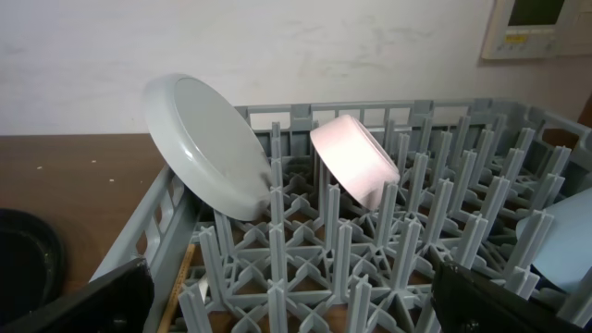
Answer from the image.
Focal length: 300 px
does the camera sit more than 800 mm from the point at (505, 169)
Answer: No.
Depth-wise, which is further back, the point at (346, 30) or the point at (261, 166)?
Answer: point at (346, 30)
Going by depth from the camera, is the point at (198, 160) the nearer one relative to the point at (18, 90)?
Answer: Yes.
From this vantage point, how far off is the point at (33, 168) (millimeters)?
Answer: 513
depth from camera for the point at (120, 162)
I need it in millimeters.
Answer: 523
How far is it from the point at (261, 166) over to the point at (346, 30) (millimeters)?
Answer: 326
